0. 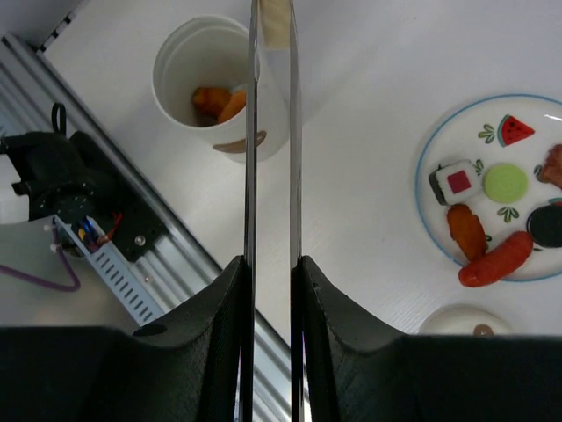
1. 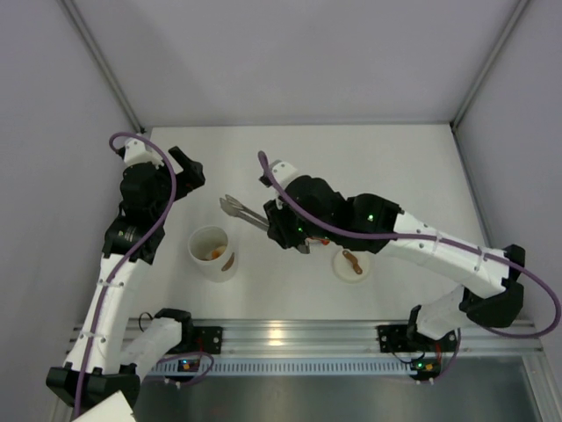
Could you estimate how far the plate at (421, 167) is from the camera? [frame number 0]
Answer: about 396 mm
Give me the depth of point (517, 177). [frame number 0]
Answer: about 380 mm
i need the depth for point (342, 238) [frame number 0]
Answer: about 422 mm
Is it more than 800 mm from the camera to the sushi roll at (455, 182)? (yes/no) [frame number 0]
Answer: no
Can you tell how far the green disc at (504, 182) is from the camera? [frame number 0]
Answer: about 381 mm
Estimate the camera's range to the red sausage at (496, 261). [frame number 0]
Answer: about 351 mm
